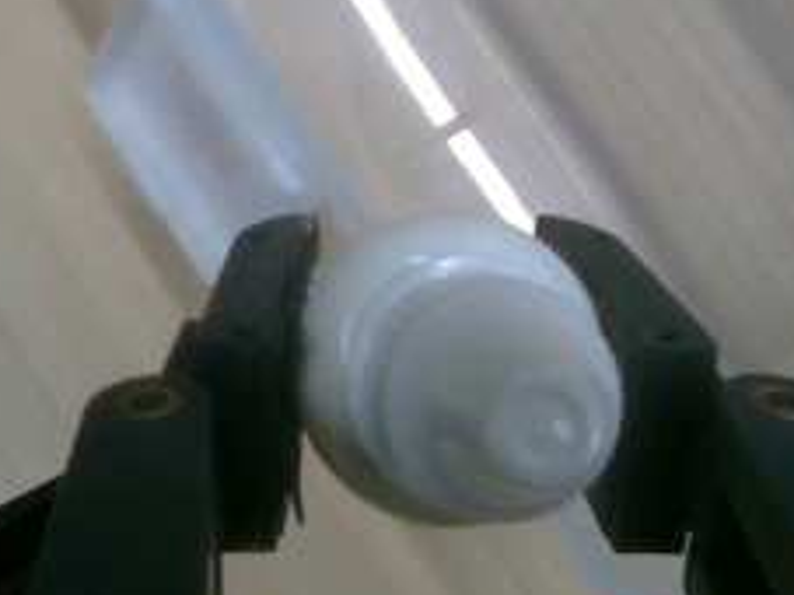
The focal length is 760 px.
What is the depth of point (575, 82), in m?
0.263
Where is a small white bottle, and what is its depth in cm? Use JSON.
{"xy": [456, 365], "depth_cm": 7.2}
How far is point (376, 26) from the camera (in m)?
0.262
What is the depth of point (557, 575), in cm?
24.6
